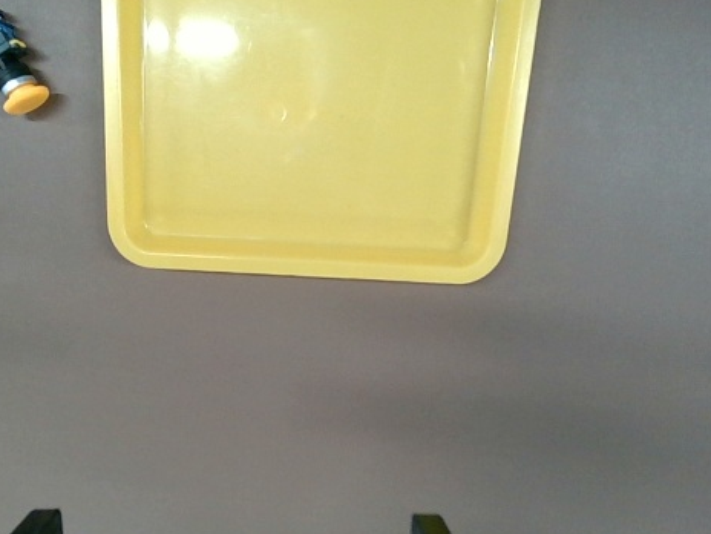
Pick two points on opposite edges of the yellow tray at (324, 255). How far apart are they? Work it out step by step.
Physical size ≈ 34.2 cm
Edge pixels: (104, 112), (524, 112)
Size in the image = 524 − 104 = 420 px
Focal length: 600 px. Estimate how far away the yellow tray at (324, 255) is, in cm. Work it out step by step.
Distance from the camera = focal length × physical size / size in the image = 600 × 34.2 / 420 = 48.9 cm
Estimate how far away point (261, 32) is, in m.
0.486
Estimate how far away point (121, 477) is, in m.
0.587
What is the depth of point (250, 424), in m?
0.568
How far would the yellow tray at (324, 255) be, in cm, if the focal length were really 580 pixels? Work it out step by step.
Distance from the camera = focal length × physical size / size in the image = 580 × 34.2 / 420 = 47.2 cm
